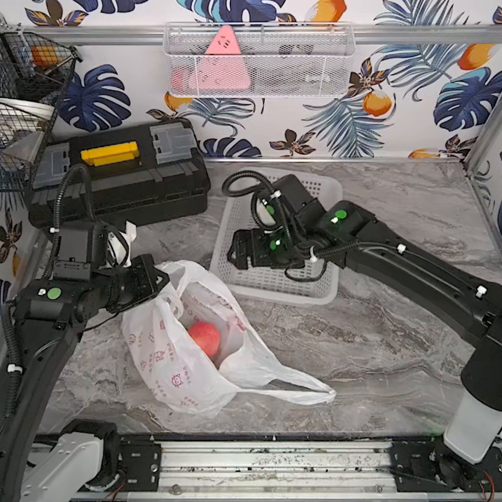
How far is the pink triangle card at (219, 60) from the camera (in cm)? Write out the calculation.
Actual size ≈ 12.2 cm
Opposite edges: (219, 30), (219, 90)
Size in the image = 90 − 30 = 60 px
Focal length ≈ 430 px
Distance from the camera = focal length × actual size / size in the image = 430 × 12.2 / 60 = 87.4 cm
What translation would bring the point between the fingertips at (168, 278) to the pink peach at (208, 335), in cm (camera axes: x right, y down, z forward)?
6.5, 12.2, 7.2
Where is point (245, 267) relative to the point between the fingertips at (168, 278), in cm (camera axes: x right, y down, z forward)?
13.6, -2.6, -4.4
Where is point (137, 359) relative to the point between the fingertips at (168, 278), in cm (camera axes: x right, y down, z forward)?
-5.7, 14.6, 0.6
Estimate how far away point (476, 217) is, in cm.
112.7
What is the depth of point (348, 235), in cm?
56.1
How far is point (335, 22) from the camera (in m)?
0.94
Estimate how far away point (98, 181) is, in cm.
97.1
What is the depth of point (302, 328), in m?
0.93
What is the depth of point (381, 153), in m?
1.27
